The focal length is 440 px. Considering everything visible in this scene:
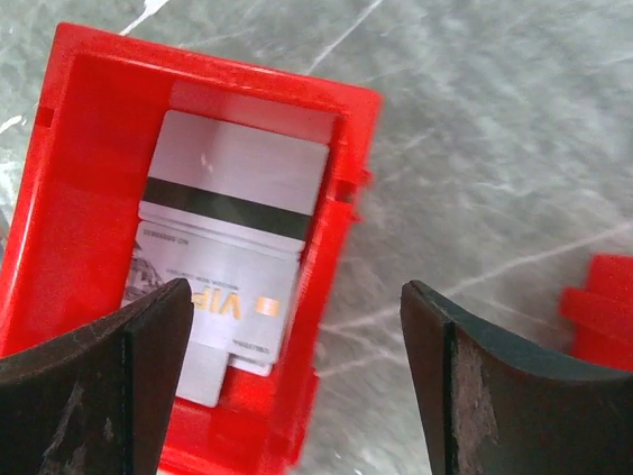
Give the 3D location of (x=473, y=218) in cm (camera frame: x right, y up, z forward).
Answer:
(7.7, 0.9, 21.7)

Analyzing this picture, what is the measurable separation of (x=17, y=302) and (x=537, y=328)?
22.6 centimetres

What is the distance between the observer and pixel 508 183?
0.706 feet

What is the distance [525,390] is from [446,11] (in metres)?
0.206

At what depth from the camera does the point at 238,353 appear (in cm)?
22.6

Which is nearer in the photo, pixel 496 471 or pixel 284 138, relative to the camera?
pixel 496 471

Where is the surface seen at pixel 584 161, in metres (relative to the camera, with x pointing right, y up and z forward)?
(0.129, 0.037, 0.211)

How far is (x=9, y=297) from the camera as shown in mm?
160

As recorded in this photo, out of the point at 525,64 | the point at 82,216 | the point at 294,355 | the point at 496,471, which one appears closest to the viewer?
the point at 496,471

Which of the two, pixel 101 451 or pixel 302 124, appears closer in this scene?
pixel 101 451

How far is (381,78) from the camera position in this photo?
22.1 centimetres

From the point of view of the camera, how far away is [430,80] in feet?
0.715

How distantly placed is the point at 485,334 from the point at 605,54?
189mm

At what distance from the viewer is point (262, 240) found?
219 mm

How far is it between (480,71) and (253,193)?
0.127 metres

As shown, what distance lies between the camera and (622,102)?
20.9cm

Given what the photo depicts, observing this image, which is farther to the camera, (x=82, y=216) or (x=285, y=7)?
(x=285, y=7)

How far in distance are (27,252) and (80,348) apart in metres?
0.094

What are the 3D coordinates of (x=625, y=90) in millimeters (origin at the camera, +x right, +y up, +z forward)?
(147, 70, 208)

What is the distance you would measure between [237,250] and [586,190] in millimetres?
173

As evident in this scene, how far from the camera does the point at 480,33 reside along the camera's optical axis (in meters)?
0.215

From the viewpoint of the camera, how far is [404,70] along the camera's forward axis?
219mm

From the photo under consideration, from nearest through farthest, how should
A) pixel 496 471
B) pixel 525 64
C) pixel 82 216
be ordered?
pixel 496 471
pixel 82 216
pixel 525 64
